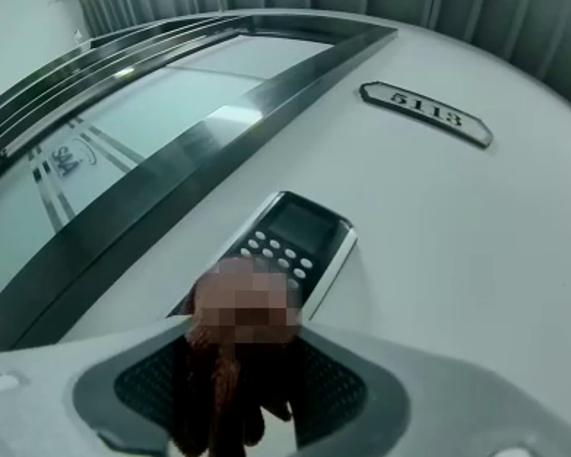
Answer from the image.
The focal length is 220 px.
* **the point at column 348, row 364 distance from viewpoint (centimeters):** 6.8
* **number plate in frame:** Yes.
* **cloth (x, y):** No cloth in this image.
